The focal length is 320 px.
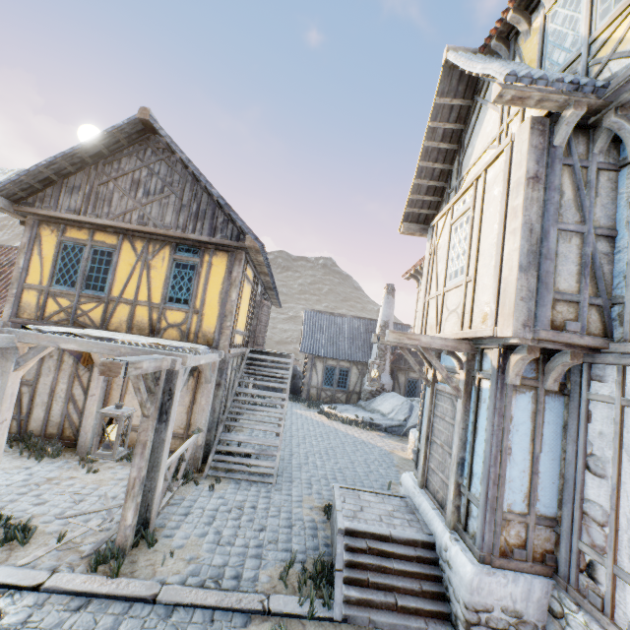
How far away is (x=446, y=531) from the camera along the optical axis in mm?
4898

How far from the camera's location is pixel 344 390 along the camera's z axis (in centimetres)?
1989

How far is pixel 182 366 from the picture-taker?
18.4 ft

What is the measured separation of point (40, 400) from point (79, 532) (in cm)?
482

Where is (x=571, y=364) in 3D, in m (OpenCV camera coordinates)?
(3.33, 0.65, 4.09)

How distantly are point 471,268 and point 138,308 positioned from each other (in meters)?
8.18

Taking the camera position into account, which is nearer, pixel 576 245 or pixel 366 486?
pixel 576 245

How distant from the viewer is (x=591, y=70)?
4070 millimetres

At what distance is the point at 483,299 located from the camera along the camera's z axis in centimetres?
479

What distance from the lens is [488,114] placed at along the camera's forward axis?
6082 millimetres

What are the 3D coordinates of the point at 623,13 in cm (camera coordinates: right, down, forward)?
(365, -357, 373)

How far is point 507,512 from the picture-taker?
421 cm

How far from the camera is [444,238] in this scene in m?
6.93

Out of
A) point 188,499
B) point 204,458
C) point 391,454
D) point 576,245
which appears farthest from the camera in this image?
point 391,454

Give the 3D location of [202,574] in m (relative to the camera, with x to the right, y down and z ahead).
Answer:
(-1.65, 3.79, 4.60)

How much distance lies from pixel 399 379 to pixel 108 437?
58.7 feet

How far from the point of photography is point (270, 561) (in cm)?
507

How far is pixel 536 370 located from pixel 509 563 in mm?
2561

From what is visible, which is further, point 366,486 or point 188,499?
point 366,486

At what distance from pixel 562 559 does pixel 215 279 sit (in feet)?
28.5

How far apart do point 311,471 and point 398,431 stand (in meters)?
7.26

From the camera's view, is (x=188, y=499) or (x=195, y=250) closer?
(x=188, y=499)

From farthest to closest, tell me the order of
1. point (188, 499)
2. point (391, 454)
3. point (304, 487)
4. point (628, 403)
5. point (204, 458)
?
1. point (391, 454)
2. point (204, 458)
3. point (304, 487)
4. point (188, 499)
5. point (628, 403)
